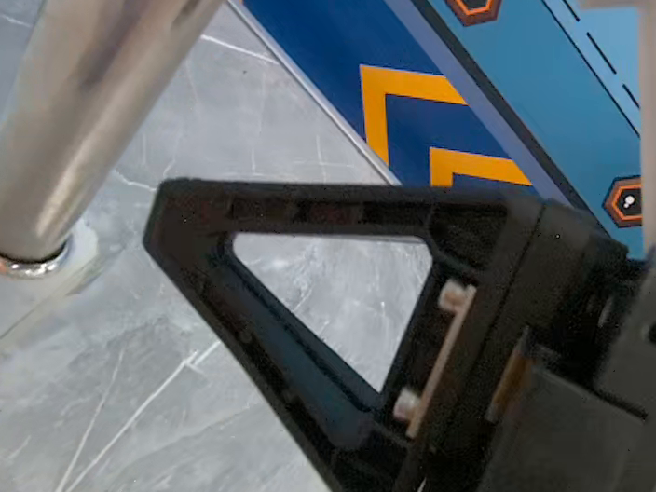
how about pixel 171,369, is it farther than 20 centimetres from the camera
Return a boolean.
True

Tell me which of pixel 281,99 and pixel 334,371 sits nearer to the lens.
pixel 334,371

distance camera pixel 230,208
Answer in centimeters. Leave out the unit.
12.5

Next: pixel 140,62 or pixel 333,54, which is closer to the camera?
pixel 140,62

